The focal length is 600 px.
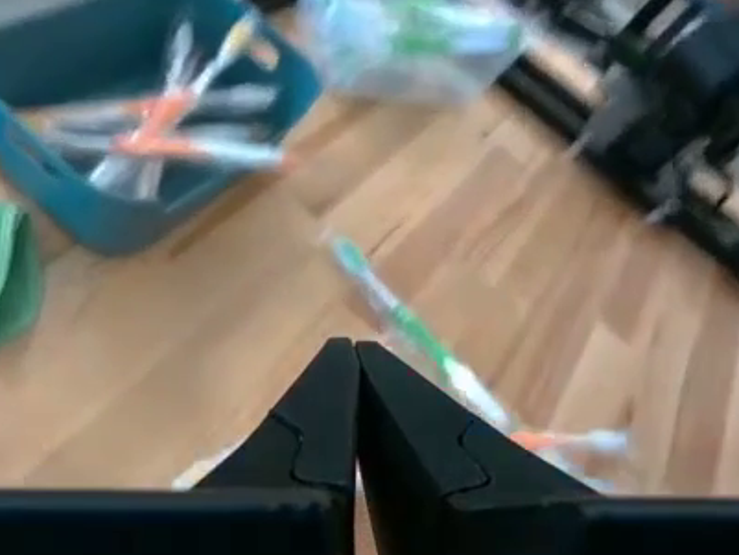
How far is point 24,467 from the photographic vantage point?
0.275 metres

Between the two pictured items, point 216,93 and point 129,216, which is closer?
point 129,216

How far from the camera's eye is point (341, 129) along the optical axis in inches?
20.46

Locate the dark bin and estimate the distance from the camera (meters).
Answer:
[142,118], 0.375 meters

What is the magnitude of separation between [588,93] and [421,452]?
2.518 feet

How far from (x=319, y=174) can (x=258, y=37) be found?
113 millimetres

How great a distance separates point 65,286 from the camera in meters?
0.333

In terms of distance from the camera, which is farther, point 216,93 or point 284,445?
point 216,93

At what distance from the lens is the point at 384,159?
0.524 metres

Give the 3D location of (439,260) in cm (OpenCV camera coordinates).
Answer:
(5.4, -1.3, 48.8)

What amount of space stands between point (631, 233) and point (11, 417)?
22.69 inches

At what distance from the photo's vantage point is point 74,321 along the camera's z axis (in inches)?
12.79

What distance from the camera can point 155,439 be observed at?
1.022ft

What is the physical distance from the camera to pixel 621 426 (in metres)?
0.480

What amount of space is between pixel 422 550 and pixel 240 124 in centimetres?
41.6

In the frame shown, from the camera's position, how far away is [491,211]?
1.813 feet

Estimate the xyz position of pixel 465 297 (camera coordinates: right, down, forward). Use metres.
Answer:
(0.073, 0.016, 0.479)

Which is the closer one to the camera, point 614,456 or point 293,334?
point 293,334
